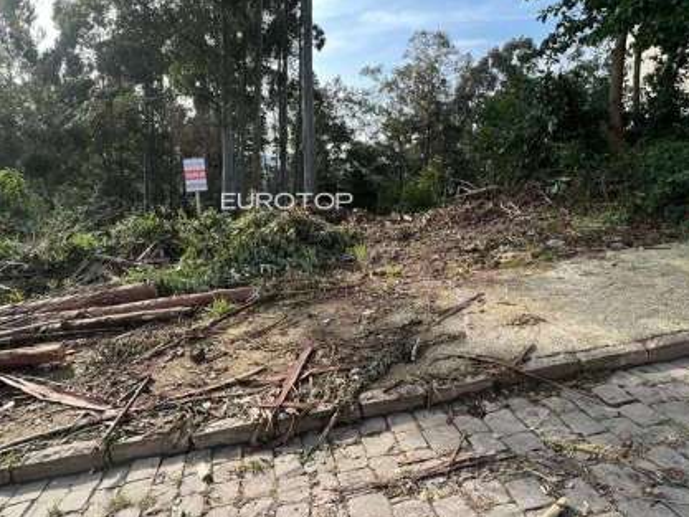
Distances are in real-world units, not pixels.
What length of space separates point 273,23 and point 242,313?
10.4m

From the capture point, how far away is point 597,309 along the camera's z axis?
12.4ft

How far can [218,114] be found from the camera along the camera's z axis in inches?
478

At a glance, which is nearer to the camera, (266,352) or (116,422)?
(116,422)

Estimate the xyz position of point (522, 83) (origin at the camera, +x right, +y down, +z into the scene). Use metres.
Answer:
(3.33, -3.38, 8.67)

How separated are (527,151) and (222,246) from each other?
6023mm

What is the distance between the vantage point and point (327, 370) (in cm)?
301

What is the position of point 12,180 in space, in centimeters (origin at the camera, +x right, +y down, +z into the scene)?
(-674, -156, 814)

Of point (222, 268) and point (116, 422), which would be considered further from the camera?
point (222, 268)

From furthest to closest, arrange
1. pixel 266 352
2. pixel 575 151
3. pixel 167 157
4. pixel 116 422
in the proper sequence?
pixel 167 157, pixel 575 151, pixel 266 352, pixel 116 422

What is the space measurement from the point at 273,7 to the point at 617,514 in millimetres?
12781

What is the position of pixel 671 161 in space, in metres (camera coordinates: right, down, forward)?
(4.36, -1.38, 6.56)

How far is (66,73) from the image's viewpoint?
54.8 ft

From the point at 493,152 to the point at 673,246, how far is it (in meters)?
4.13

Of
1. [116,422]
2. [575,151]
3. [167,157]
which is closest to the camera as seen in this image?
[116,422]

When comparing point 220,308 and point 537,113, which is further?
point 537,113

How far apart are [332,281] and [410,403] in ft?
7.72

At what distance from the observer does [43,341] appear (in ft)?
11.9

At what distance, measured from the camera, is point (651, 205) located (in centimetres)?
639

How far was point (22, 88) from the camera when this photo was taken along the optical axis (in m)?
15.3

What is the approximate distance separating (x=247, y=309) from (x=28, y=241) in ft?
15.3

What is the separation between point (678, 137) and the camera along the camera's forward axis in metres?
7.94

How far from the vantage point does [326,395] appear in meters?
2.76
